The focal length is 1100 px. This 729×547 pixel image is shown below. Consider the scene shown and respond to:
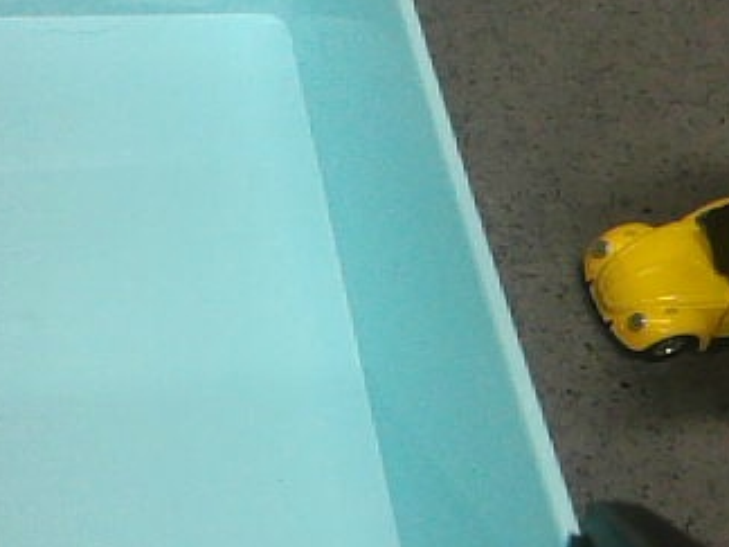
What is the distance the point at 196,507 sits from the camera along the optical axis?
0.320 m

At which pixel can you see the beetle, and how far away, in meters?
(662, 282), 0.363 meters

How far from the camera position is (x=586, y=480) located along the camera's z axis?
0.350 metres

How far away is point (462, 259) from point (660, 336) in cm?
12.2

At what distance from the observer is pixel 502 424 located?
9.65 inches

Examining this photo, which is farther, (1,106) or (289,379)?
(1,106)

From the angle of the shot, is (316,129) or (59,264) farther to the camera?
(316,129)

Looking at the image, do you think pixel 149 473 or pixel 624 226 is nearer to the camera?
pixel 149 473

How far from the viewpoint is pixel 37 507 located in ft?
1.021

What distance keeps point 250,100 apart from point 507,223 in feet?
0.354

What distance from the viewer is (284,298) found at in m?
0.372

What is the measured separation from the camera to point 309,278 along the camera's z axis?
14.90 inches

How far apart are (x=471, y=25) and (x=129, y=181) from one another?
168 millimetres

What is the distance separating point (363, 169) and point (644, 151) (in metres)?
0.146

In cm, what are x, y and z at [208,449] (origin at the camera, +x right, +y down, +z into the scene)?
(-4.8, 5.4, 33.2)

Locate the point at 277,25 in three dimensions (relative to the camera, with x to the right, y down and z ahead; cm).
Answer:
(-3.5, -10.0, 44.9)

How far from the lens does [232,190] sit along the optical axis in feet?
1.298

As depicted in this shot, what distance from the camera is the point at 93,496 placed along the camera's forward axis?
0.316 metres
